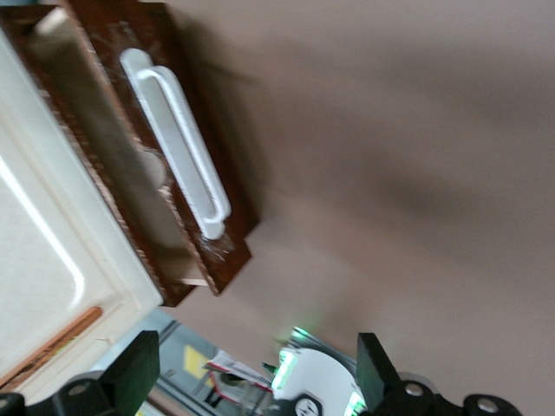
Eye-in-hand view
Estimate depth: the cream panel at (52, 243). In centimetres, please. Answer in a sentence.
The estimated depth of the cream panel at (52, 243) from the camera is 32.6 cm.
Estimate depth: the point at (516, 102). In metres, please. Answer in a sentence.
The point at (516, 102) appears at a camera distance of 0.310 m.
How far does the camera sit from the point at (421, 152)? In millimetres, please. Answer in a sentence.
The distance from the camera to the point at (421, 152) is 381 mm.
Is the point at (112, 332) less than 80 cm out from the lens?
yes
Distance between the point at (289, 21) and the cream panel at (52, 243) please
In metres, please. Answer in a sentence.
Between the point at (289, 21) and the cream panel at (52, 243), the distance is 0.343 m.
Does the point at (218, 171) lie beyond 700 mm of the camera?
no
